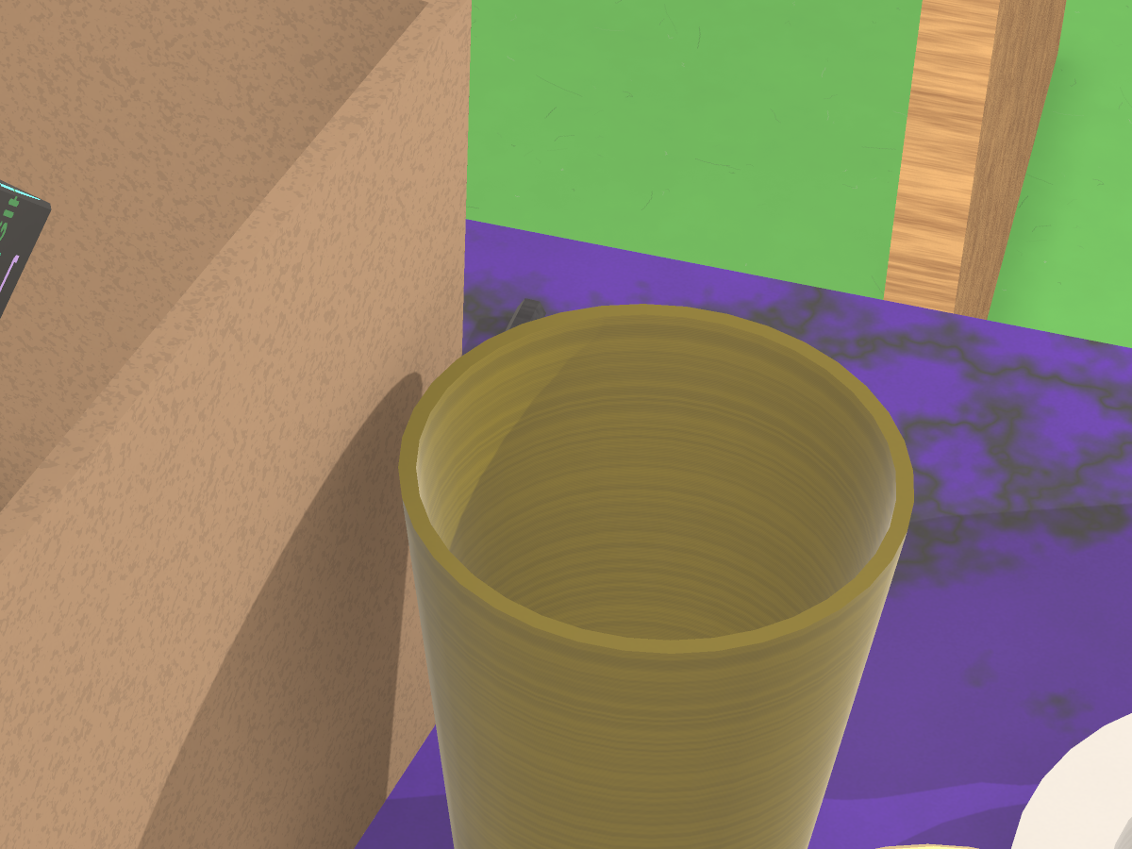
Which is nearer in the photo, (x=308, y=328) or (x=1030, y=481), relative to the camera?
(x=308, y=328)

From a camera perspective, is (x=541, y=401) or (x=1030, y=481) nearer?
(x=541, y=401)

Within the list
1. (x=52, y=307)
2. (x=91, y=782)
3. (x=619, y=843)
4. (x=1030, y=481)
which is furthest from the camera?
(x=1030, y=481)

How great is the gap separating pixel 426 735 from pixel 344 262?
0.493ft

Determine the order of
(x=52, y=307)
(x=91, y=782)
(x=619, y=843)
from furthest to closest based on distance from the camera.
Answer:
(x=52, y=307) → (x=619, y=843) → (x=91, y=782)

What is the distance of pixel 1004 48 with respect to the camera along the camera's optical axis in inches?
74.15

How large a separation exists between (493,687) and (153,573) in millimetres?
72

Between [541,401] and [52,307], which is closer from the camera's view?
[541,401]

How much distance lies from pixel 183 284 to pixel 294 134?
49mm

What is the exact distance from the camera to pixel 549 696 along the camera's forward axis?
0.575m

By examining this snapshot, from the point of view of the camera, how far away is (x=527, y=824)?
1.984 ft

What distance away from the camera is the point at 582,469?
639mm

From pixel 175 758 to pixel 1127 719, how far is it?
200 millimetres

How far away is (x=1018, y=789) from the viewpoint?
691 millimetres

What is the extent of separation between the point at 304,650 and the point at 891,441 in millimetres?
108

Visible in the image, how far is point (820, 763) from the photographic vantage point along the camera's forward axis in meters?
0.608

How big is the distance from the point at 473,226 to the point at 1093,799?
23.0cm

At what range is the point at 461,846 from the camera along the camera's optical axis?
0.634 metres

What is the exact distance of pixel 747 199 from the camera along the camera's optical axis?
2.353 meters

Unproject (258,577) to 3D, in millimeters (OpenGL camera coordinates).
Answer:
(-51, -25, -579)

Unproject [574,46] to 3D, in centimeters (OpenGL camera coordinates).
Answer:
(0.6, 26.6, -247.5)

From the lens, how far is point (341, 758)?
649mm

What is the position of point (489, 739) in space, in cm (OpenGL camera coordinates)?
(-1.3, -5.3, -59.5)
